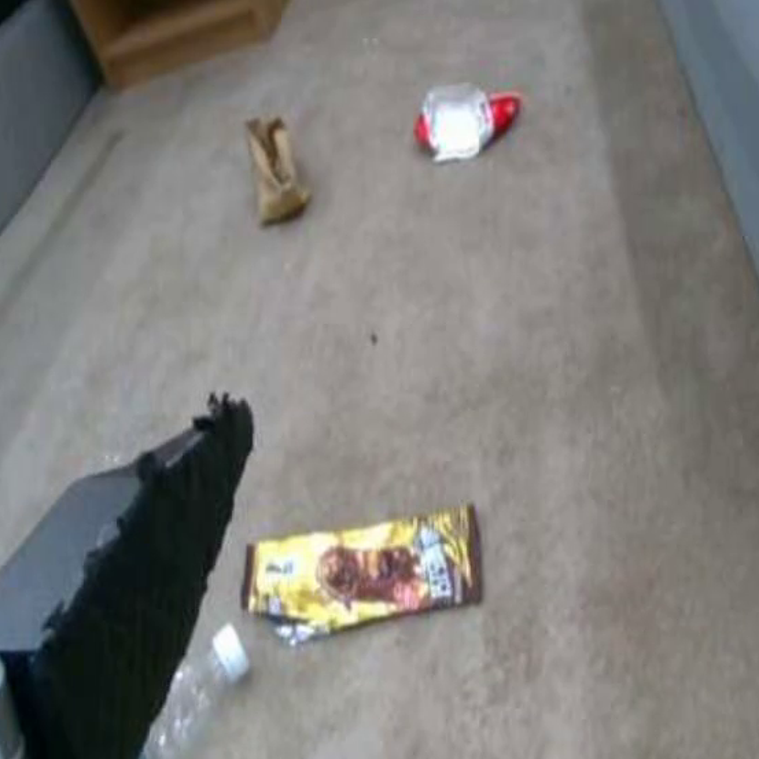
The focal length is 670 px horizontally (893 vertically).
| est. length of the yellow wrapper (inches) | 8.3 |
